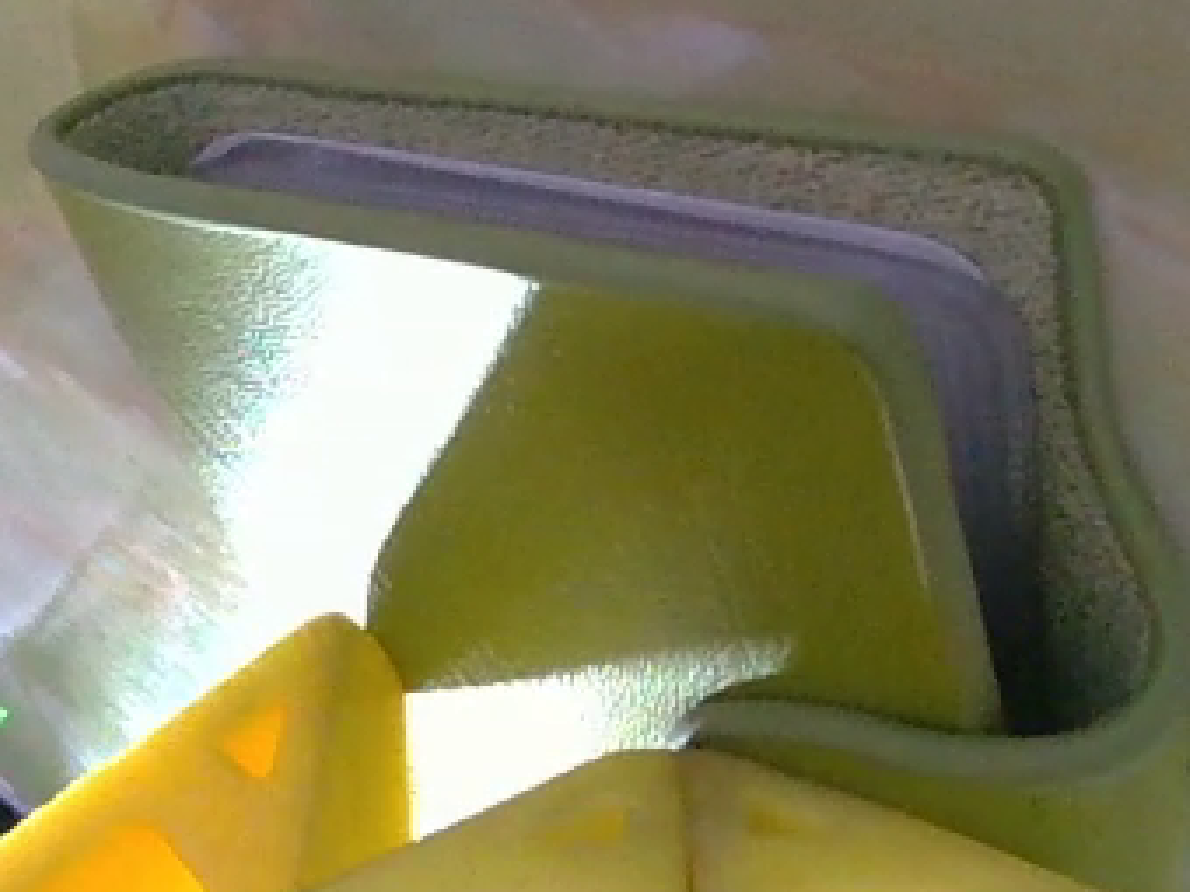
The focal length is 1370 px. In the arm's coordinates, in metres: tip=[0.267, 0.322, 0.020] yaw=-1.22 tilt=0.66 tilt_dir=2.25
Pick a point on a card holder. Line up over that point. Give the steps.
Card holder: pixel (694, 487)
Where the gripper would land: (792, 682)
Error right in the image ≈ 0.001 m
Error up in the image ≈ 0.031 m
Image right, in the arm's axes = (cos(yaw), sin(yaw)) = (cos(-1.22), sin(-1.22)) = (0.344, -0.939)
Image up, in the arm's axes = (-sin(yaw), cos(yaw)) = (0.939, 0.344)
Move = error right × image right + error up × image up = 0.001 × (0.344, -0.939) + 0.031 × (0.939, 0.344) = (0.029, 0.010) m
Target = tip + move = (0.267, 0.322) + (0.029, 0.010) = (0.296, 0.332) m
Length of the move = √(0.029² + 0.010²) = 0.031 m
Lined up before the move (within 0.02 m)? 0.031 ≥ 0.02, so no
